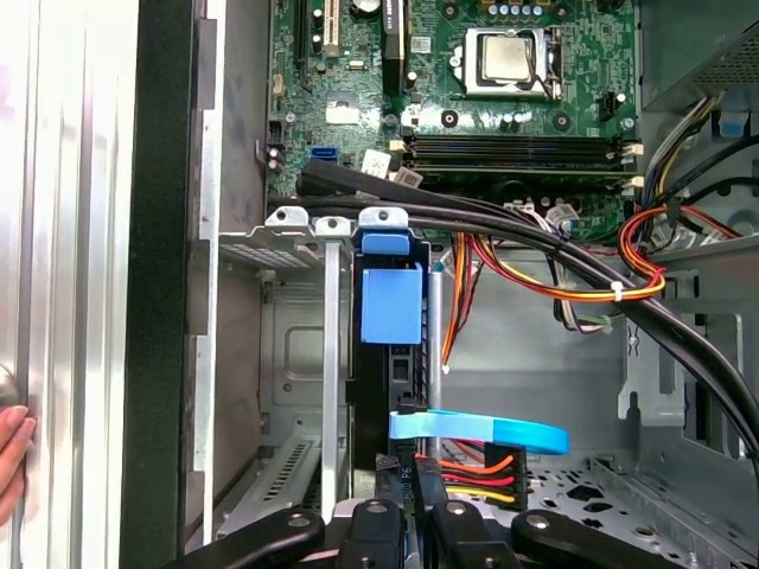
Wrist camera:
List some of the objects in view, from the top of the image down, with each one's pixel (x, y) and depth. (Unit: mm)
- green motherboard: [329, 95]; 313 mm
- black RAM slot: [426, 152]; 302 mm
- black RAM slot: [518, 170]; 305 mm
- blue plastic strap: [377, 243]; 163 mm
- red and yellow wire: [480, 245]; 252 mm
- red and yellow wire: [629, 251]; 271 mm
- red and yellow wire: [460, 268]; 250 mm
- blue plastic strap: [536, 438]; 160 mm

